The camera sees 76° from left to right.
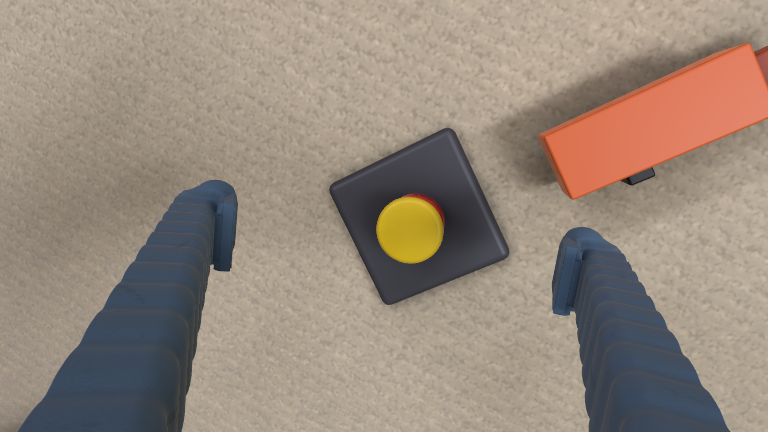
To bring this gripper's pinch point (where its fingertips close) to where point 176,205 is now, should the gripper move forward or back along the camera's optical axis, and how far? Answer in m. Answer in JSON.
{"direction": "back", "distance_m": 0.056}

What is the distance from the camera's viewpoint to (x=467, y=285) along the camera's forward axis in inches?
16.86

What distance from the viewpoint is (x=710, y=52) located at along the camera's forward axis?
36.0 cm

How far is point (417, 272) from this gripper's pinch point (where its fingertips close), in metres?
0.13

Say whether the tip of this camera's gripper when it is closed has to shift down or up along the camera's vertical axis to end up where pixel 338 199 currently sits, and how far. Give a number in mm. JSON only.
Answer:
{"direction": "up", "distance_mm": 30}

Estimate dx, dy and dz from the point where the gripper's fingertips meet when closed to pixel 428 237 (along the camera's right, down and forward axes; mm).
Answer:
(26, 1, 73)

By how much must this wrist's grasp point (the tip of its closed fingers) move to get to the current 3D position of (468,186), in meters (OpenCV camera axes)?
(0.061, -0.039, 0.099)

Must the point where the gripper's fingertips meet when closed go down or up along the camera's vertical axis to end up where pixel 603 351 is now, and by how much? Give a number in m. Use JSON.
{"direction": "down", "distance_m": 0.026}

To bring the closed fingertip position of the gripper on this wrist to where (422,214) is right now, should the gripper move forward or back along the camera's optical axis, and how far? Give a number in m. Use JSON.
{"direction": "forward", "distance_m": 0.070}

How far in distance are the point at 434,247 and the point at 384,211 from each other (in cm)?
4.7

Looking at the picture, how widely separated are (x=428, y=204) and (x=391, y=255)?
4.9 cm

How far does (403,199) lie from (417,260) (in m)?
0.05

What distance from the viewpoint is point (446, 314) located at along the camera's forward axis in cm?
43.7

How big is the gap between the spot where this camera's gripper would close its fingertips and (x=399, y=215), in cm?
7.6

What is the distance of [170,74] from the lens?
44.9 cm

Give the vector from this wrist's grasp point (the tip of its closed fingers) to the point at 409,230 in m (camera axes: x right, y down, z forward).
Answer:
(0.012, -0.004, 0.075)

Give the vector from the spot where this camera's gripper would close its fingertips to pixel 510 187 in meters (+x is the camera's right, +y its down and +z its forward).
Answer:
(0.096, -0.039, 0.103)

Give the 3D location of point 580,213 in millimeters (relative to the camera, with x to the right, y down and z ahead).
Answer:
(158, -2, 398)

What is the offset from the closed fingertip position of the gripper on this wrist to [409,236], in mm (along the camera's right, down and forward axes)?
(12, 0, 75)

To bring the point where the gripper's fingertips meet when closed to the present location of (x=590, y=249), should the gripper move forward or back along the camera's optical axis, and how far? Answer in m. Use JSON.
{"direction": "back", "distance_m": 0.034}
